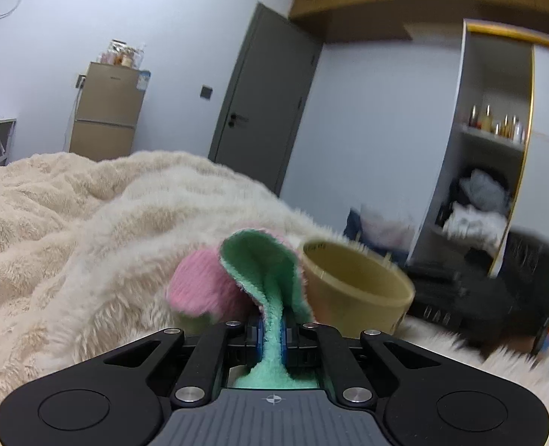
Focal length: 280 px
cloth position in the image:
(x=261, y=265)
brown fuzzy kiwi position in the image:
Not found
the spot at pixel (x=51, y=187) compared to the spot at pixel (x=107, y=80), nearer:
The spot at pixel (x=51, y=187)
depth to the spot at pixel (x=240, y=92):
2.08 m
